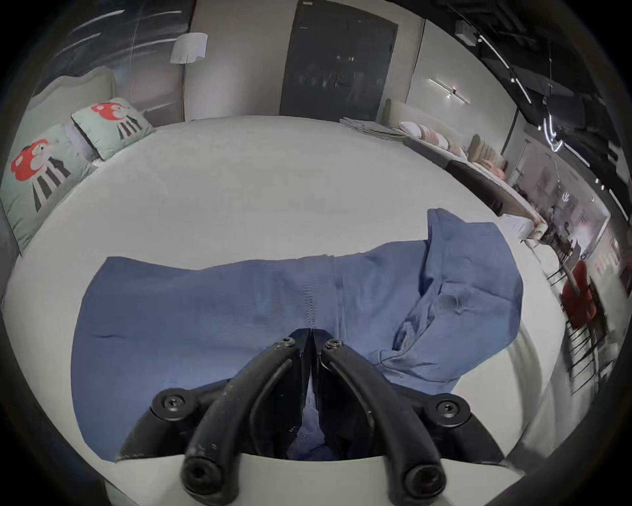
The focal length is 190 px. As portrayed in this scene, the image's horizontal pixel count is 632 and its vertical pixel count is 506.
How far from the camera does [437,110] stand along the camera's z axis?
2175mm

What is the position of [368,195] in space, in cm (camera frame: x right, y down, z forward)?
(8.5, -9.4, 29.3)

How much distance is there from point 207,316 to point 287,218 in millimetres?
139

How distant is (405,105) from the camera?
6.657 feet

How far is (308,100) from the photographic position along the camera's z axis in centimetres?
201.9

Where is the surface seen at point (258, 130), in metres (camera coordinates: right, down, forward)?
(-0.203, -0.424, 0.541)

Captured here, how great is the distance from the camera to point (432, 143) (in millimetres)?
2074

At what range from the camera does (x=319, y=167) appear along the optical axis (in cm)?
34.2

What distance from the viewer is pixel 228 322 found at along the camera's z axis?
122 mm

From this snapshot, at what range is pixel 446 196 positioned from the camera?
40.0cm

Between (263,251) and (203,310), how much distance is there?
8.0 centimetres

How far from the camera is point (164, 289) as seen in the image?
124 mm

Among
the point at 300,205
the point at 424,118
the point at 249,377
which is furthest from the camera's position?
the point at 424,118

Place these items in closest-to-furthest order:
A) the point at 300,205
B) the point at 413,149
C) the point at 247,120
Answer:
the point at 300,205
the point at 247,120
the point at 413,149

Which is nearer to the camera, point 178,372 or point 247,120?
point 178,372

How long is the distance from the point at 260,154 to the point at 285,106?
244.8 cm

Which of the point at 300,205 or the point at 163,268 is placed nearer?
the point at 163,268

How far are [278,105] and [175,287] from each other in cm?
277.5

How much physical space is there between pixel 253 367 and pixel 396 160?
2.106 feet

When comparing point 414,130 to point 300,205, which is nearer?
point 300,205

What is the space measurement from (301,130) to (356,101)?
2369 millimetres

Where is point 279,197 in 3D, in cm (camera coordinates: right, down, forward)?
(-5.0, -7.5, 24.4)

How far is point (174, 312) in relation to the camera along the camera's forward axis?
116mm
